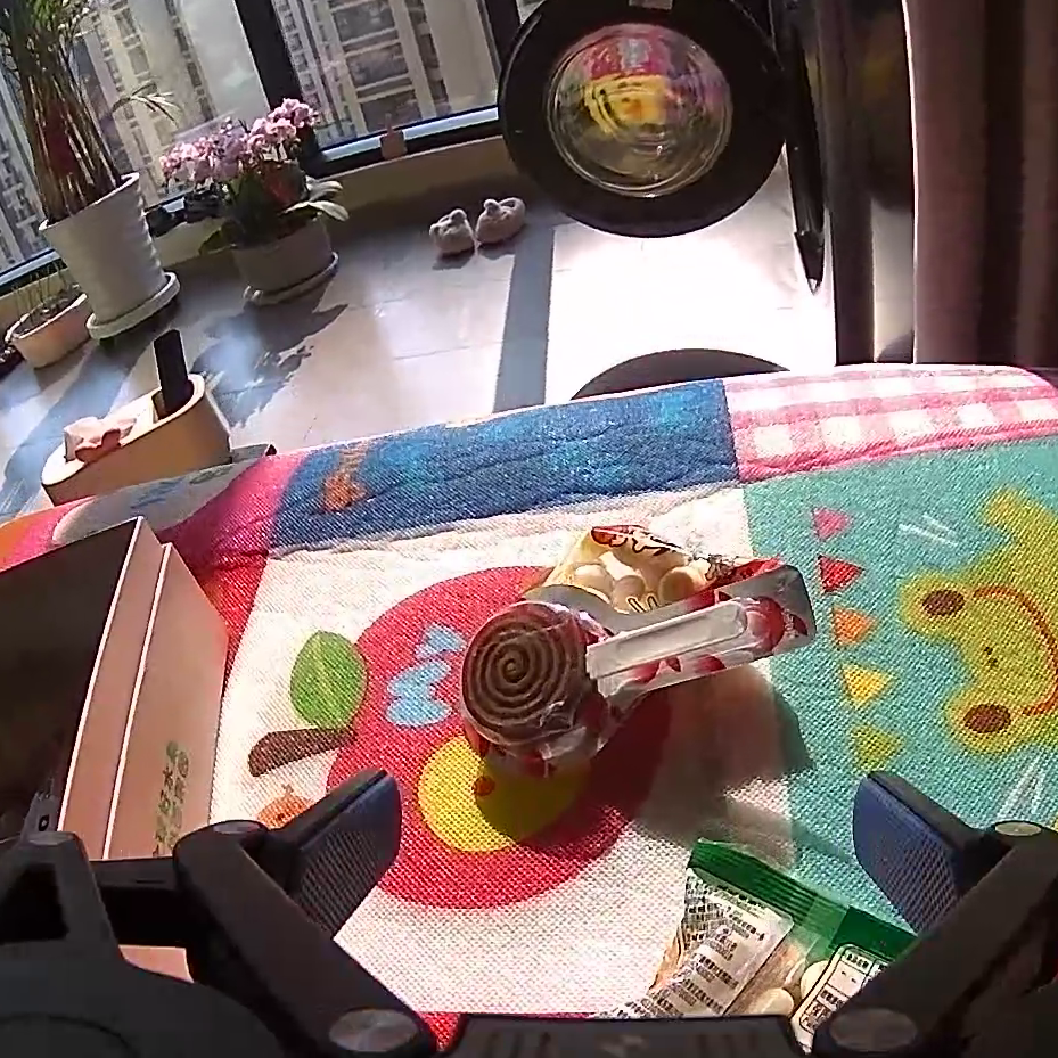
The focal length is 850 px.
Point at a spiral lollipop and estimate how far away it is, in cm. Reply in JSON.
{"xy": [527, 687], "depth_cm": 23.0}
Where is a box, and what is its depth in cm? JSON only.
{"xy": [115, 609], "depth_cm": 23.6}
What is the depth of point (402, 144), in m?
2.104
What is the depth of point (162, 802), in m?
0.228
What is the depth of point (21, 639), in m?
0.280
